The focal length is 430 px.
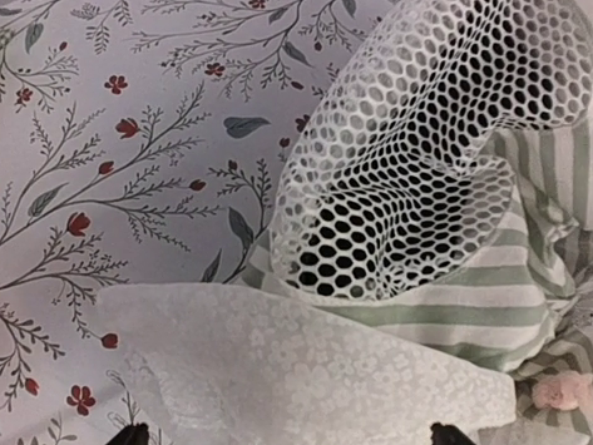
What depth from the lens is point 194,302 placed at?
0.149m

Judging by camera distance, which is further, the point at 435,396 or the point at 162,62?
the point at 162,62

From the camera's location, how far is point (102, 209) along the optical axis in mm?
247

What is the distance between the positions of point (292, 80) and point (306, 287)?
0.218m

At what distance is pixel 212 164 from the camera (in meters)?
0.277

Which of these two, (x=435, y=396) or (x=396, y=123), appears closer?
(x=435, y=396)

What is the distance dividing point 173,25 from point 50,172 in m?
0.154

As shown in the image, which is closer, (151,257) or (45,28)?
(151,257)

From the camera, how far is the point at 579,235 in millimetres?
206

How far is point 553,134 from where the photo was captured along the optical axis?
0.551 feet

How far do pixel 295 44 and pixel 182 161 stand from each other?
0.144 m

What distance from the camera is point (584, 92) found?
0.142m

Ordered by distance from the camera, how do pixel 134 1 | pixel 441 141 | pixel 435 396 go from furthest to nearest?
1. pixel 134 1
2. pixel 441 141
3. pixel 435 396

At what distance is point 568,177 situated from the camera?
17.7cm

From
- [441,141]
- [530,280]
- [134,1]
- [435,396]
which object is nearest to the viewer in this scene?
[435,396]

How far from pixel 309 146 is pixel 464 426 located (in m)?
0.121

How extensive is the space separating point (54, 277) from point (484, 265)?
231 mm

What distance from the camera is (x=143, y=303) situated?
15.8cm

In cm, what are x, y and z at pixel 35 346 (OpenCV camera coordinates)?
(-15.0, 7.1, 20.8)

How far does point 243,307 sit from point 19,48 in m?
0.289

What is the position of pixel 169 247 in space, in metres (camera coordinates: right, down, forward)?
(-0.077, 0.015, 0.251)

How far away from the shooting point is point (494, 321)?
0.162 metres

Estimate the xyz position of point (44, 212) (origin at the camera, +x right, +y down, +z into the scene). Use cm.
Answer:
(-15.7, -0.7, 23.6)
